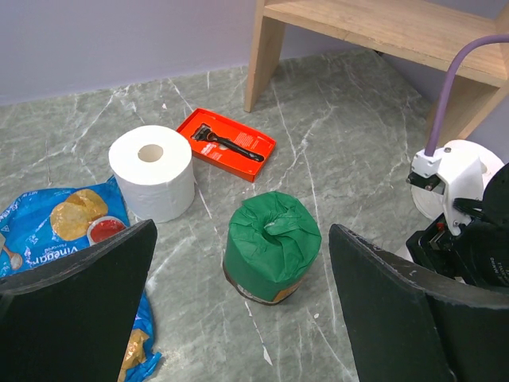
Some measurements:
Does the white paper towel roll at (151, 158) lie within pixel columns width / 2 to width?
no
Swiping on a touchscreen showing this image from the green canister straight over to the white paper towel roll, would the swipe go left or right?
left
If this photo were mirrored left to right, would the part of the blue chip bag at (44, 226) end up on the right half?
yes
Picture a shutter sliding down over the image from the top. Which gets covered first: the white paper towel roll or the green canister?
the white paper towel roll
